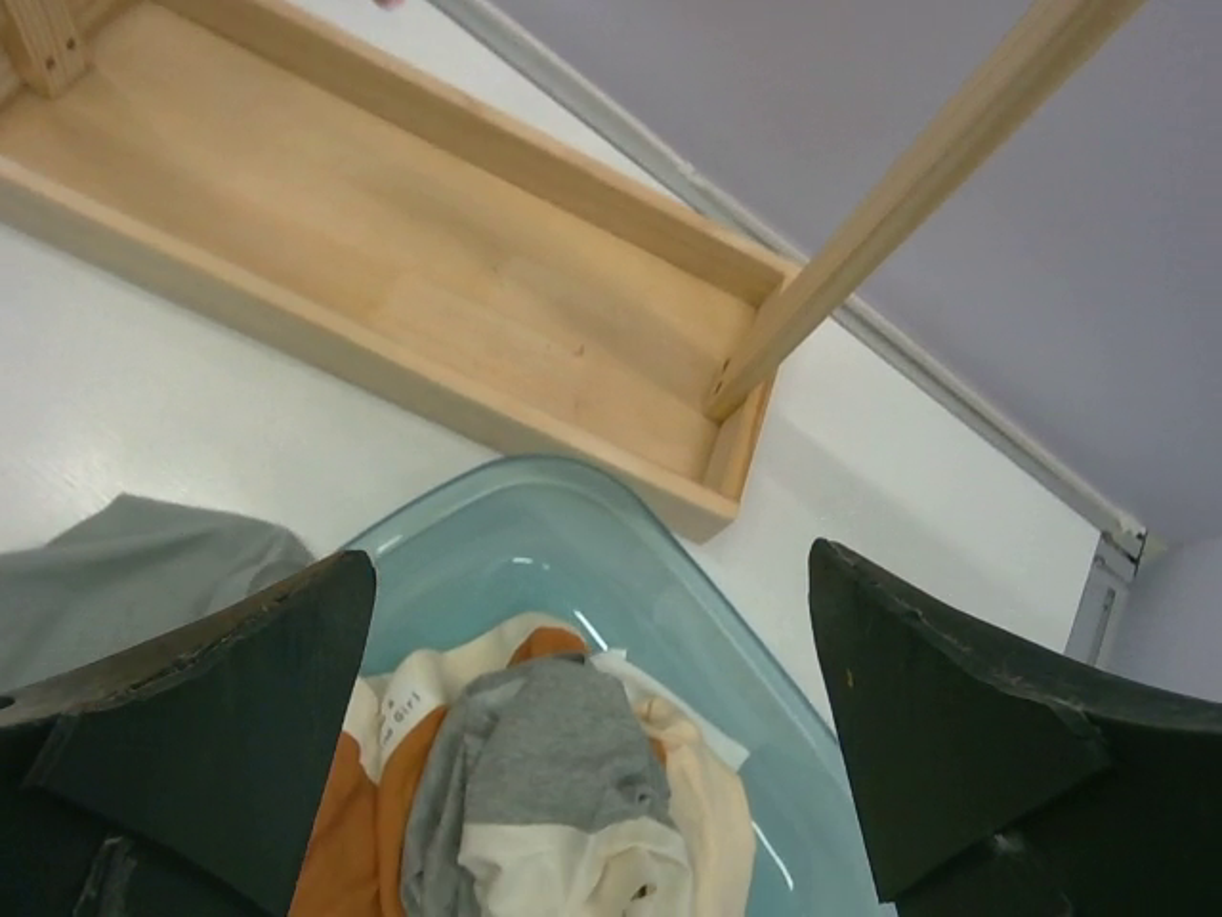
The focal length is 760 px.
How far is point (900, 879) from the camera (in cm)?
10.1
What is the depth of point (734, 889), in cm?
37.9
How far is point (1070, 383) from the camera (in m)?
0.63
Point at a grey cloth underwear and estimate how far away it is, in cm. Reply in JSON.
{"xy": [541, 744], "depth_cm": 35.0}
